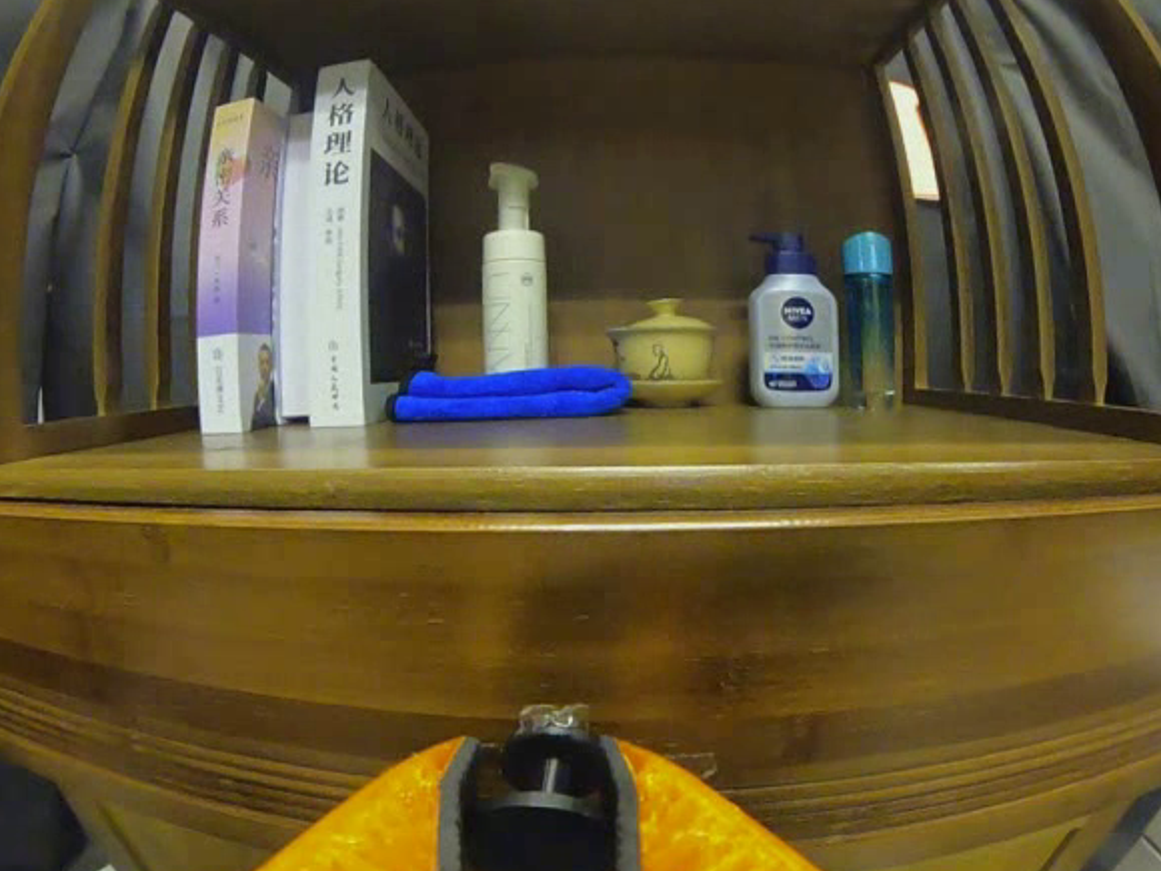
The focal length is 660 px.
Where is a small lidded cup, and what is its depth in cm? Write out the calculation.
Location: (665, 347)
Endpoints: (615, 363), (714, 347)
Apparent size = sqrt((714 - 615)^2 + (363 - 347)^2) = 100 px
Real size: about 7.0 cm
Depth = focal length * real size / apparent size = 660 * 7.0 / 100 = 46.2 cm
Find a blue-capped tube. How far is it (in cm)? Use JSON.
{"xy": [867, 315], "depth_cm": 41.4}
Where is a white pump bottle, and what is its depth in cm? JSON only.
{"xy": [513, 275], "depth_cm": 41.8}
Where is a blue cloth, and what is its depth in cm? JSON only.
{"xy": [513, 391], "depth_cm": 37.5}
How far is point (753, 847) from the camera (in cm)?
9.7
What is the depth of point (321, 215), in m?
0.339
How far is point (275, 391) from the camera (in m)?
0.385
